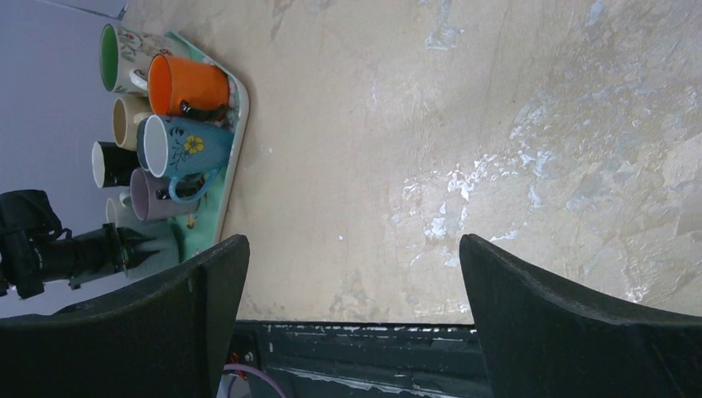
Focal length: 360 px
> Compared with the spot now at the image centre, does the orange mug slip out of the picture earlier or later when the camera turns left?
later
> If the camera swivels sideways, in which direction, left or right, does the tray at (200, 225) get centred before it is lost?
left
